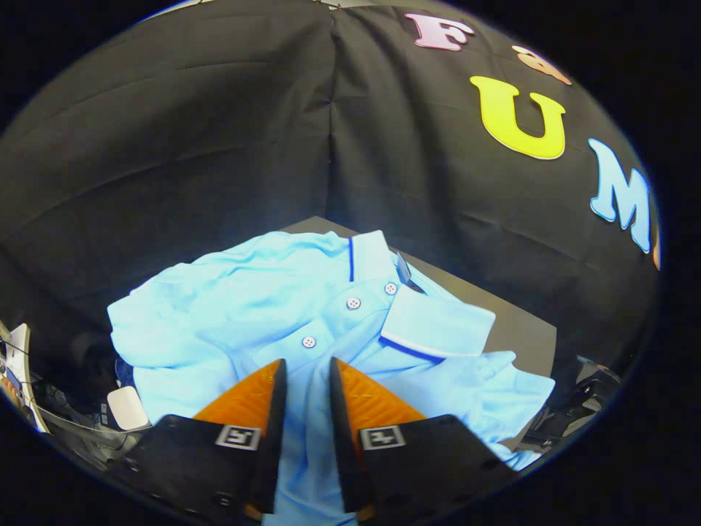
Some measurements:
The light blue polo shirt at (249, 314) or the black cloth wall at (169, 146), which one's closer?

The light blue polo shirt.

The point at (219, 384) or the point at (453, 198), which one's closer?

The point at (219, 384).

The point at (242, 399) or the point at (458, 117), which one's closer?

The point at (242, 399).

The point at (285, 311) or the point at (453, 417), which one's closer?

The point at (453, 417).

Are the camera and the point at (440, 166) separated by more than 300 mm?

Yes.

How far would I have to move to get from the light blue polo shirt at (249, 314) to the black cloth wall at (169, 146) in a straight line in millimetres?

571 mm.

